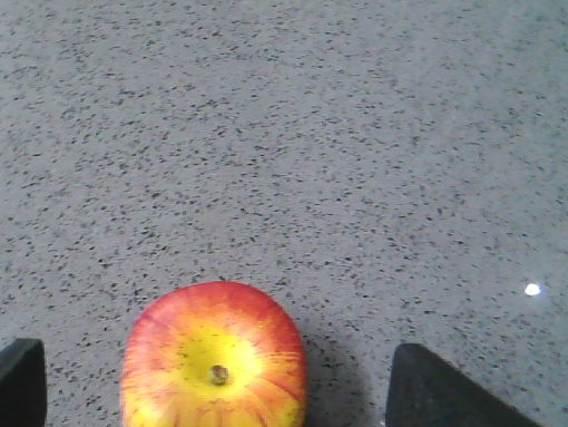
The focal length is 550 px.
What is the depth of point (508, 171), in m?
0.30
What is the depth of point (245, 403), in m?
0.17
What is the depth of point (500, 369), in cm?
24.5
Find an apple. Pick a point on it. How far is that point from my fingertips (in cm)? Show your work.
Where the fingertips would meet: pixel (221, 381), depth ≈ 12.0 cm
Apple: pixel (214, 377), depth ≈ 17.4 cm
Forward = object depth − fingertip depth = 17.4 − 12.0 = 5.4 cm
Right of the fingertips ≈ -0.2 cm
Down from the fingertips ≈ 1.2 cm
Straight-line distance = √(forward² + right² + down²) = √(5.4² + (-0.2)² + 1.2²) = 5.5 cm
